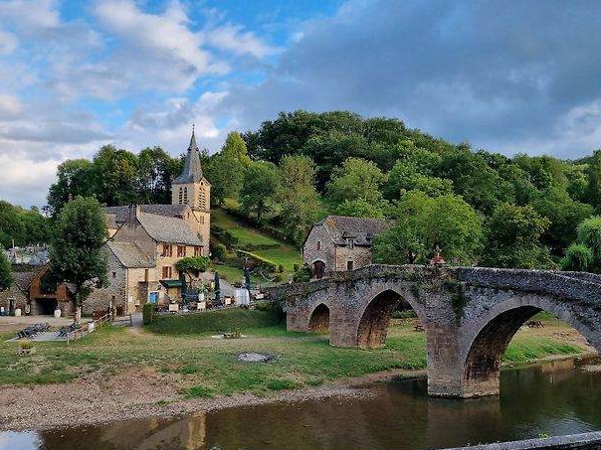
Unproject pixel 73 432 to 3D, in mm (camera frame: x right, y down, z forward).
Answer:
(-8045, 7362, 20369)

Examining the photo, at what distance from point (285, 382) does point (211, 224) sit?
165 ft

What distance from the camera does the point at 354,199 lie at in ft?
213

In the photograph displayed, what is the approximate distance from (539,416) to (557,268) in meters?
24.3

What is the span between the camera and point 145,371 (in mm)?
27448

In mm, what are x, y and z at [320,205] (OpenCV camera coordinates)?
(2518, -2444, 71022)

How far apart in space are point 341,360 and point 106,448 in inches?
615

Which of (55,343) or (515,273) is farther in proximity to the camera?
(55,343)

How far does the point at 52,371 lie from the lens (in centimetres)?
2667

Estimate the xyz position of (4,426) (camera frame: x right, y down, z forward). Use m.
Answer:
(-10.73, 7.33, 20.89)

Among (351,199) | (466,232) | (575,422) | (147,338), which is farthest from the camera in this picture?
(351,199)

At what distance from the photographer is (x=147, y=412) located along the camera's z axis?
23.0 meters

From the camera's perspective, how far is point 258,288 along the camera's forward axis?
51021mm

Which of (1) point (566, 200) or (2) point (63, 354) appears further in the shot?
(1) point (566, 200)

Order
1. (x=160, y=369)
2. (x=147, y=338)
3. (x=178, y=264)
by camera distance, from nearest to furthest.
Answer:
(x=160, y=369), (x=147, y=338), (x=178, y=264)

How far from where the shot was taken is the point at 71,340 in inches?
1293

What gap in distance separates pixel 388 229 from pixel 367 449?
1139 inches

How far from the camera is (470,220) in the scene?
145 ft

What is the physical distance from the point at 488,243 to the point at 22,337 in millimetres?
35064

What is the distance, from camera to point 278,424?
21.9 m

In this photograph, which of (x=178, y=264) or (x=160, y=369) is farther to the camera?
(x=178, y=264)

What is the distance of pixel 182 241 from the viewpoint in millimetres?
53656

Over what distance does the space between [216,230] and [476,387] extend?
51.0 metres
